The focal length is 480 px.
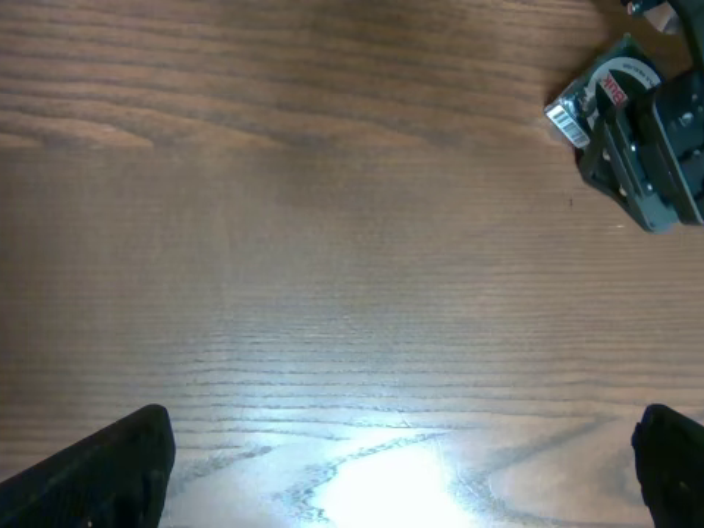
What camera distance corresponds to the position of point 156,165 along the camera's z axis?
0.29 m

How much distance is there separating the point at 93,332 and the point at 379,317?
168mm

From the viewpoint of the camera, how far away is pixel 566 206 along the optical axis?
0.974ft

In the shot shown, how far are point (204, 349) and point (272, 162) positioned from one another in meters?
0.12

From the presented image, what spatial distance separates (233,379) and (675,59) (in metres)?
0.35

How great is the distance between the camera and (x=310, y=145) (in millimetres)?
292

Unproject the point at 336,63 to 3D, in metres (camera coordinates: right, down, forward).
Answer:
(-0.009, -0.121, 0.291)

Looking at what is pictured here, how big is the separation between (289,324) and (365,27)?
18.8 centimetres

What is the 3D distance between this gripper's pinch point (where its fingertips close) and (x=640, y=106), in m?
0.20

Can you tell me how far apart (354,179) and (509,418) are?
0.18 metres

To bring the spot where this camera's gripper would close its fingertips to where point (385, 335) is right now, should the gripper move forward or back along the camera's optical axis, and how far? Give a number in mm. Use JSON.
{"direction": "forward", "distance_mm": 202}

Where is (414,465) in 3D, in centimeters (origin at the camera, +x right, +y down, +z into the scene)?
(4.0, 12.9, 30.0)

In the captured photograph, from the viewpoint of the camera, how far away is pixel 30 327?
293 millimetres

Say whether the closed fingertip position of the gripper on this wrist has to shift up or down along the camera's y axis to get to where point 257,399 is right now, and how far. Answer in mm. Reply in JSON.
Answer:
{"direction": "down", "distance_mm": 49}

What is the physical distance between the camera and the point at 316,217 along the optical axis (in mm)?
294

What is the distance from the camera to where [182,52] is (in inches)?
11.39

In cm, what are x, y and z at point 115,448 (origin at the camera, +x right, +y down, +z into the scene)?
(-3.9, 3.1, 8.3)

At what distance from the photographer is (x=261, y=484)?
0.30 metres

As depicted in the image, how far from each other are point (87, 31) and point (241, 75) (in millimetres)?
88

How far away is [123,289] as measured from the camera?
0.29 meters

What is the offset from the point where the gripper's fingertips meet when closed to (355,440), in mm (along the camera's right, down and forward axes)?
(-6, 77, 204)

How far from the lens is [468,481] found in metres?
0.30
